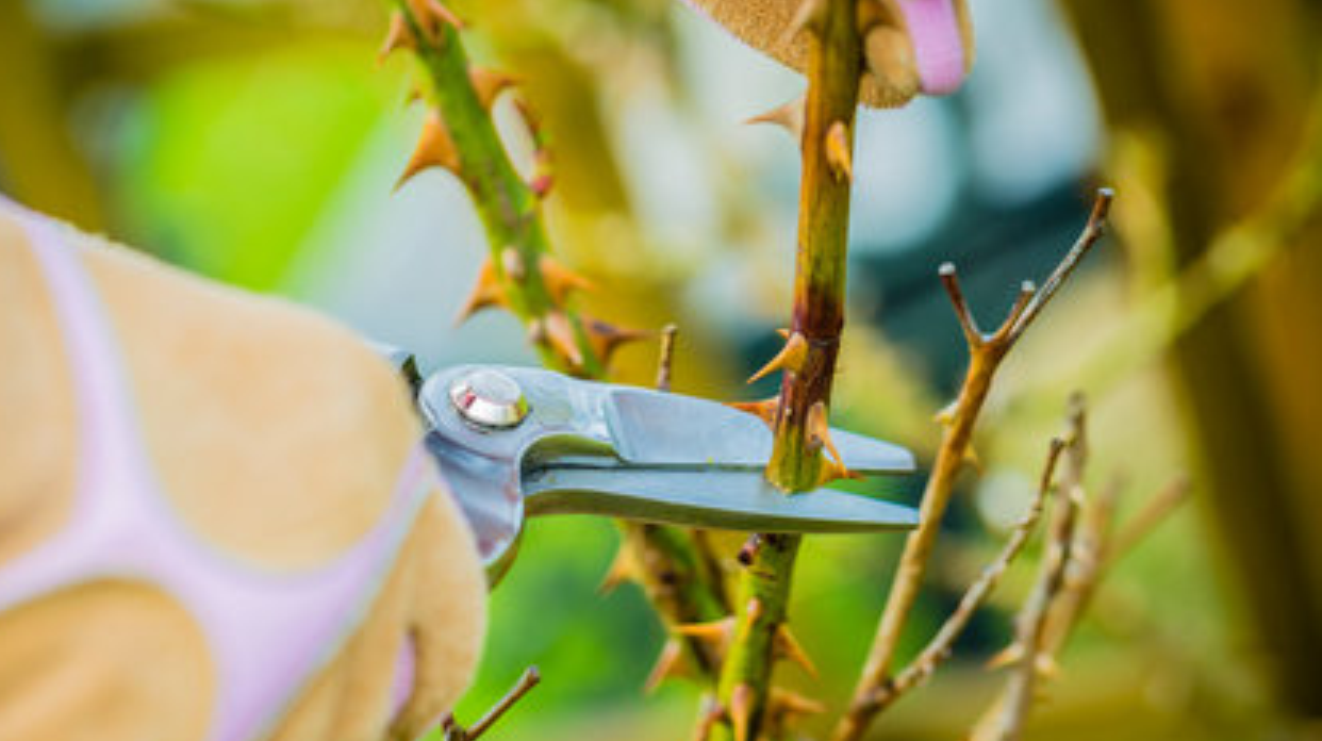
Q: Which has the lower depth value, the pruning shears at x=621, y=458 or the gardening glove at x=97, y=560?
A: gardening glove
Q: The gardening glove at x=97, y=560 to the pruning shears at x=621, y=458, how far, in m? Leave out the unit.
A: 0.104
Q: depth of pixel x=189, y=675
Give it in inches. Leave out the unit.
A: 9.1
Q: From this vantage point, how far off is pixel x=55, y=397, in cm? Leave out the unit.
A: 23.0
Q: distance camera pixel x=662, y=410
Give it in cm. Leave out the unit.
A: 31.2
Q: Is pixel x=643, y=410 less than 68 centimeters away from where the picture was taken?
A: yes
